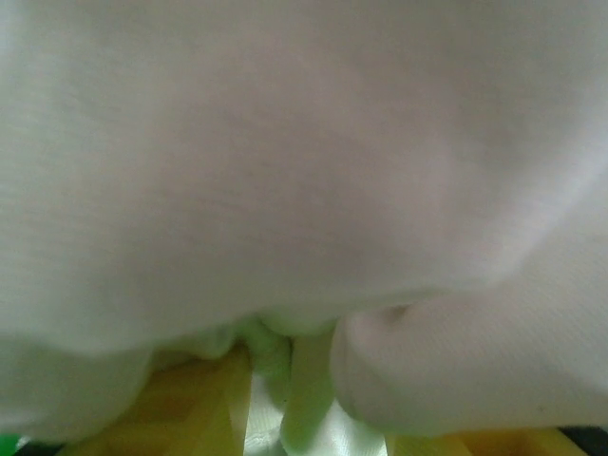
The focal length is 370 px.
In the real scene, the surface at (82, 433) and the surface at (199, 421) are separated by 1.8 centimetres, point to point.
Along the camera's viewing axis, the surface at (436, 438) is 5.5 centimetres out.
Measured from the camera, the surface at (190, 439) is 5.6 centimetres away.
